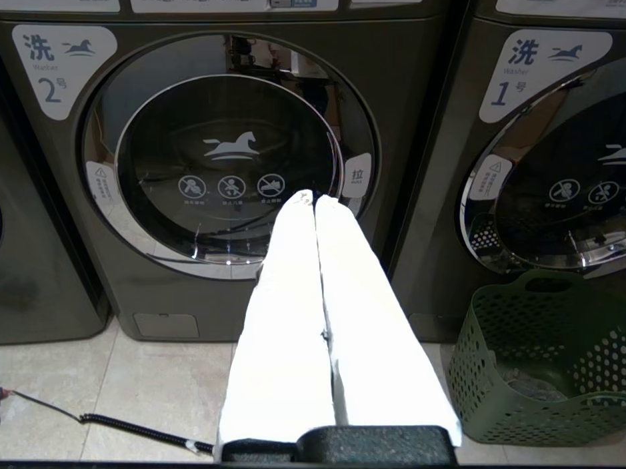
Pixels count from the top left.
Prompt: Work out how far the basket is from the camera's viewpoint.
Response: 118.1 cm

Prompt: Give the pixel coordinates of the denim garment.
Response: not visible

